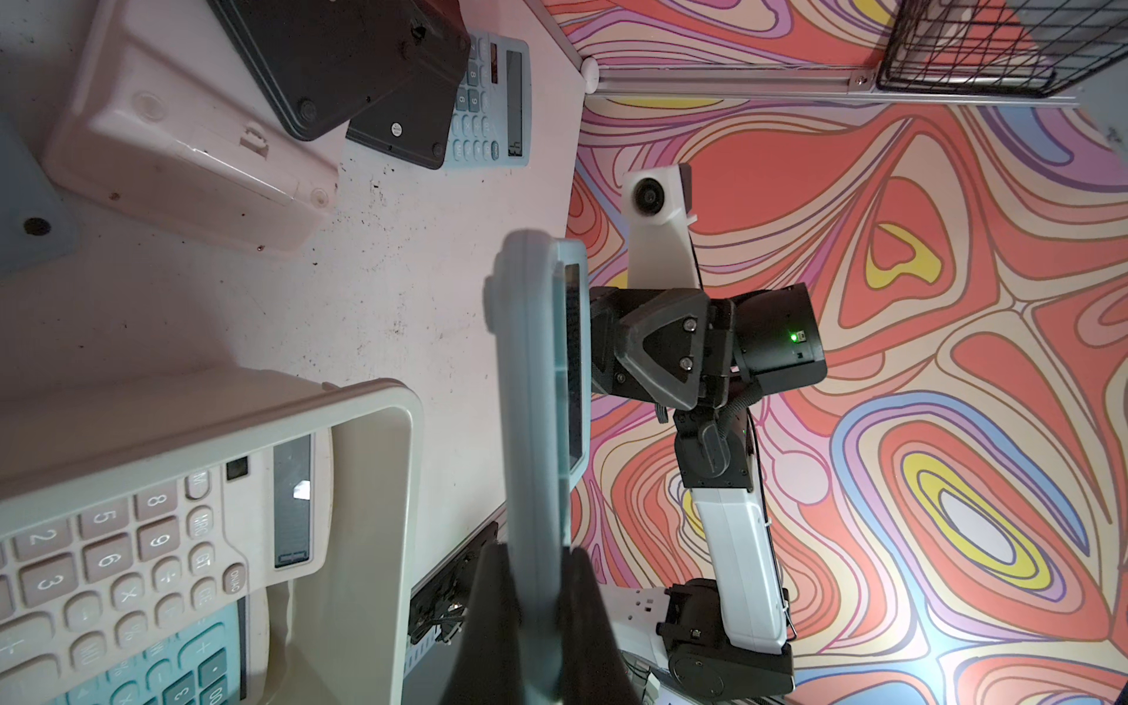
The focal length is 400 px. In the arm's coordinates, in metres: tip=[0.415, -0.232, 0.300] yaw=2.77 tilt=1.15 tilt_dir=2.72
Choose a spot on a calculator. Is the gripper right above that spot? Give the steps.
Calculator: pixel (491, 121)
Where the gripper would land: (45, 336)
Gap right in the picture ≈ 0.363 m
Gap up in the picture ≈ 0.080 m
Picture right, in the arm's axes = (cos(yaw), sin(yaw)) = (cos(2.77), sin(2.77)) = (-0.932, 0.363)
Picture up, in the arm's axes = (-sin(yaw), cos(yaw)) = (-0.363, -0.932)
Move = gap right × picture right + gap up × picture up = 0.363 × (-0.932, 0.363) + 0.080 × (-0.363, -0.932) = (-0.367, 0.057) m
New position = tip + move = (0.415, -0.232) + (-0.367, 0.057) = (0.048, -0.175) m
Length of the move = √((-0.367)² + 0.057²) = 0.371 m
Lined up (within 0.02 m)? 0.371 ≥ 0.02, so no
